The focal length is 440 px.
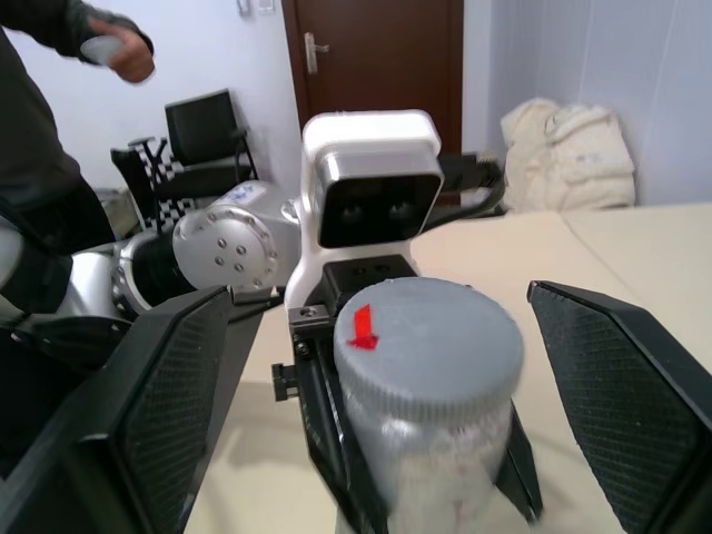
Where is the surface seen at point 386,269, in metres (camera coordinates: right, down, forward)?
(0.015, 0.004, 0.171)

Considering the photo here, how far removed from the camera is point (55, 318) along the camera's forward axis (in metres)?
0.264

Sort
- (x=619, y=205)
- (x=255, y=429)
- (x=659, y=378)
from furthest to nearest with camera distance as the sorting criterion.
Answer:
(x=619, y=205) → (x=255, y=429) → (x=659, y=378)

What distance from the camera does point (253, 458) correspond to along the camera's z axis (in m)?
0.302

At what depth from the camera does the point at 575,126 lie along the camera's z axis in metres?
1.133

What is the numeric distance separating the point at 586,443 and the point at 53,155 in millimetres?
977

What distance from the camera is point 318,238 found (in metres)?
0.161

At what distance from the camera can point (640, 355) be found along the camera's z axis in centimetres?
6.6

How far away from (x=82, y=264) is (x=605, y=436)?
29.8 centimetres

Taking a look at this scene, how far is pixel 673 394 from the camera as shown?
0.196ft

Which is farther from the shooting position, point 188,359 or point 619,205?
point 619,205

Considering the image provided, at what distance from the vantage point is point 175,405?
0.226 ft

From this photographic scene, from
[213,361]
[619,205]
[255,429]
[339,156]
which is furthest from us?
[619,205]

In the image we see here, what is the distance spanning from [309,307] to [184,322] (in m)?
0.094

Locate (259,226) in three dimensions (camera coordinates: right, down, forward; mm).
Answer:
(-49, -19, 244)

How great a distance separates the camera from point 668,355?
0.065 m

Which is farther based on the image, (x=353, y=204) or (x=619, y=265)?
(x=619, y=265)

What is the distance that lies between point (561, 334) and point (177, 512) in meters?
0.077

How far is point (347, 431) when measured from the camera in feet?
0.354

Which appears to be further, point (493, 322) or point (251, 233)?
point (251, 233)

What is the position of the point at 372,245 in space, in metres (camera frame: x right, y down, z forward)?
(0.010, -0.006, 0.170)

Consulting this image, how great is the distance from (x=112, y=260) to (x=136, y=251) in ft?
0.056
